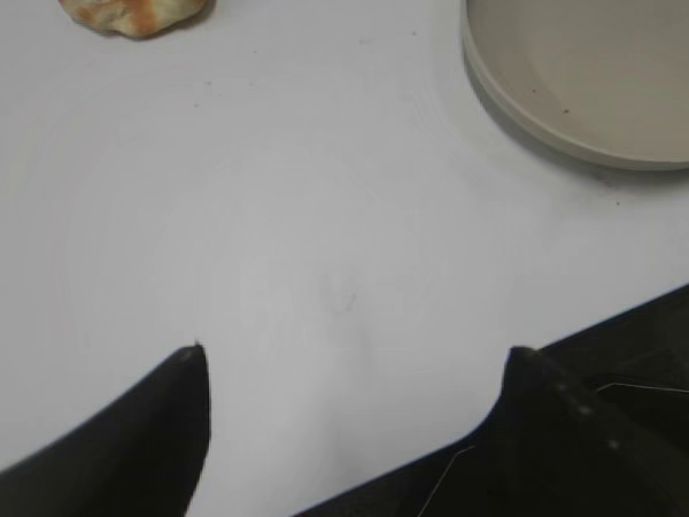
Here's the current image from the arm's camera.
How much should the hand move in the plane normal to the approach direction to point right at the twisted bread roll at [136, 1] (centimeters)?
Go 13.9 cm left and 8.3 cm up.
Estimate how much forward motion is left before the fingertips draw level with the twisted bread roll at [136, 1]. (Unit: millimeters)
Approx. 306 mm.
